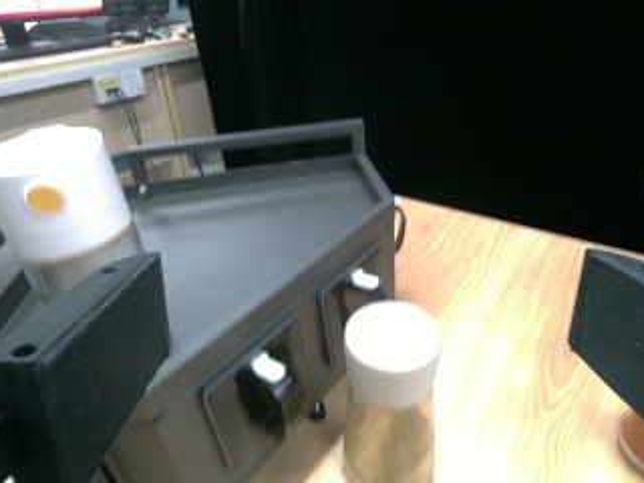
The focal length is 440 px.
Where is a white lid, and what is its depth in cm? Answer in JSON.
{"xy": [391, 329], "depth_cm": 26.5}
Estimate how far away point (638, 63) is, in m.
0.752
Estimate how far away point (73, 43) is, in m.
1.557
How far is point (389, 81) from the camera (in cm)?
118.1
